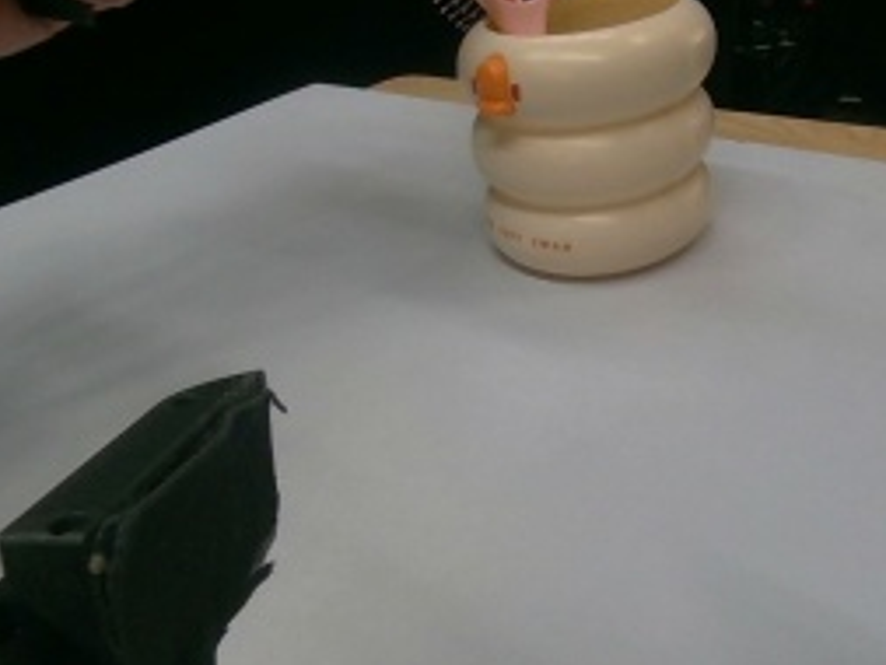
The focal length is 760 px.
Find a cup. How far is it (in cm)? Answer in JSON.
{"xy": [590, 99], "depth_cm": 27.6}
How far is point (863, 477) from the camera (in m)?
0.216
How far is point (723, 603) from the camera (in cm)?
19.0
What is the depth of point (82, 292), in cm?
38.7
